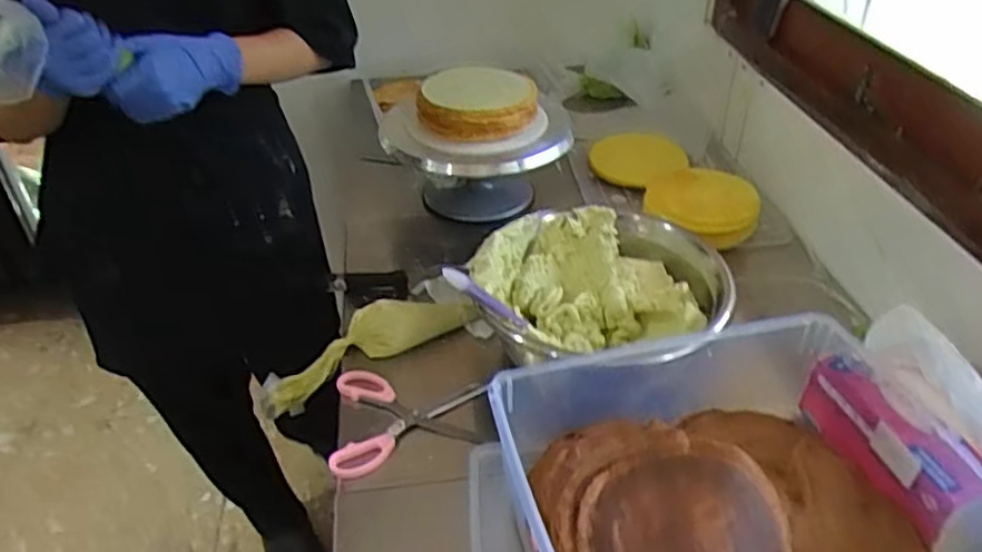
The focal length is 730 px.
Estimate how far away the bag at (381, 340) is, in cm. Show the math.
Opposite edges: (262, 407), (466, 301)
Real size: about 28.9 cm
Size in pixels = sqrt((466 - 262)^2 + (407 - 301)^2) = 230 px
Distance = focal length * real size / size in pixels = 730 * 28.9 / 230 = 91.7 cm
